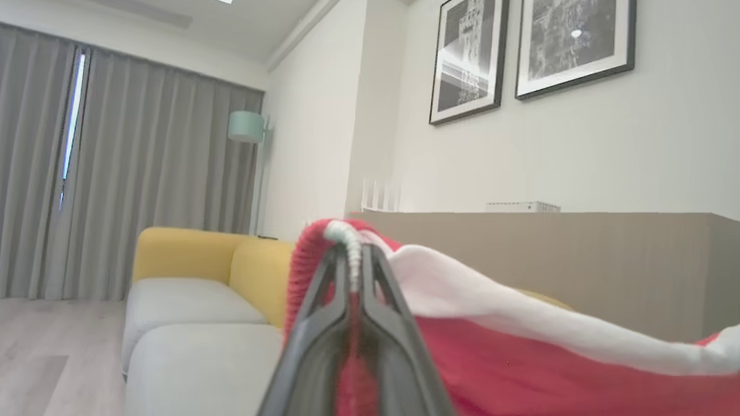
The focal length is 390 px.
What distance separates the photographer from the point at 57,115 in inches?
112.80

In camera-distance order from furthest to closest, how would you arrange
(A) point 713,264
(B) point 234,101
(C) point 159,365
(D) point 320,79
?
(B) point 234,101 → (D) point 320,79 → (C) point 159,365 → (A) point 713,264

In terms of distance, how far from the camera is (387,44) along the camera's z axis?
2.20 meters

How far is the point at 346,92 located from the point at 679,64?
150.8 cm

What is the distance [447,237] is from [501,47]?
2.767 feet

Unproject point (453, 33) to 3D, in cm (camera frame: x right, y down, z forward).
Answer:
(39.2, -82.4, 189.1)

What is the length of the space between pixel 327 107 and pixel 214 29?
5.042ft

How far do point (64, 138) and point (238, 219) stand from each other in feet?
4.85

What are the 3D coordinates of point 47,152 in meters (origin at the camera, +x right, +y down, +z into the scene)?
(-2.456, -0.427, 2.819)

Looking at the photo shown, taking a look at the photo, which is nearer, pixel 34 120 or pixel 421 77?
pixel 421 77

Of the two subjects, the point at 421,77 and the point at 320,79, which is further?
the point at 320,79

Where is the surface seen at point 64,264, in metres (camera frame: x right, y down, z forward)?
(-2.353, 0.432, 2.838)

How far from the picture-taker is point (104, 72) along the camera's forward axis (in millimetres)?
3043

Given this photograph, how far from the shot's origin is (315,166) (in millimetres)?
2457

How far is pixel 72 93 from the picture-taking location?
2.92 metres

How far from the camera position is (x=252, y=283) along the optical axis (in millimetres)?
2163

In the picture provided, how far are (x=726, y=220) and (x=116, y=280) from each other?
3.61 metres

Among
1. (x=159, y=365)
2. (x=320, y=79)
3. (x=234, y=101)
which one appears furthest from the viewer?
(x=234, y=101)

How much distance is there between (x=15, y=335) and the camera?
6.336ft

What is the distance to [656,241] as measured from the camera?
0.85 metres

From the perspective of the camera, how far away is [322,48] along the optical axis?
102.19 inches

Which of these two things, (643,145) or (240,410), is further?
(643,145)

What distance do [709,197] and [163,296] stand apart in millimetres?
2145
